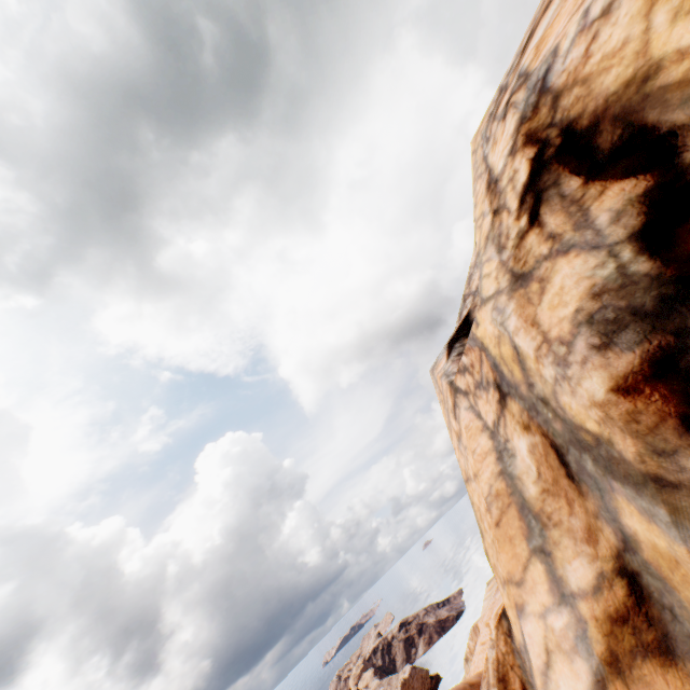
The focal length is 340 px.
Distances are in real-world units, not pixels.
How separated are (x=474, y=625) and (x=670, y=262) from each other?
18.6m

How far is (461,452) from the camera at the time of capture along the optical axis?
577cm

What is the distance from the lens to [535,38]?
14.0 feet

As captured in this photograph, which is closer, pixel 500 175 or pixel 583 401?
pixel 583 401

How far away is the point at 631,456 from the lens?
2281 mm

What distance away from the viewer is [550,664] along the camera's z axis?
9.77 ft

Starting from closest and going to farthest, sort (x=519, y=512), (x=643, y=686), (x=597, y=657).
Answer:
(x=643, y=686) → (x=597, y=657) → (x=519, y=512)

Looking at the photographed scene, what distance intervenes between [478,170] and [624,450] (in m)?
4.67

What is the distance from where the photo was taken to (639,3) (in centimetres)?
275

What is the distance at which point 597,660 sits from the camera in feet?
8.66

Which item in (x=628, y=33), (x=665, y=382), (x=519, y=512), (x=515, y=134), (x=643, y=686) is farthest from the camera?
(x=515, y=134)

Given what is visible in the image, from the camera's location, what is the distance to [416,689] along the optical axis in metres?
76.7

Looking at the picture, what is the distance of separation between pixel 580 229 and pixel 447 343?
203 inches

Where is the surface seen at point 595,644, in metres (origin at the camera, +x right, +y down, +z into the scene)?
(1.95, 2.33, 2.68)

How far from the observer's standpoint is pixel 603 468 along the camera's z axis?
2.63 metres

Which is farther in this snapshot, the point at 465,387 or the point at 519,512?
the point at 465,387

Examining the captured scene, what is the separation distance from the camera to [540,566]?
3309 millimetres

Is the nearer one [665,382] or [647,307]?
[665,382]

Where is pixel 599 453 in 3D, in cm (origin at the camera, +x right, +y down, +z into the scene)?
(193, 82, 262)

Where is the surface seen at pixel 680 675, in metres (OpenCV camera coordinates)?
(2.12, 2.09, 2.18)

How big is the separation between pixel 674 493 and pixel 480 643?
1531 cm

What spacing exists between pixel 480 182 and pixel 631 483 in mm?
4402

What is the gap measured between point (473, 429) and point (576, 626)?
2303 mm
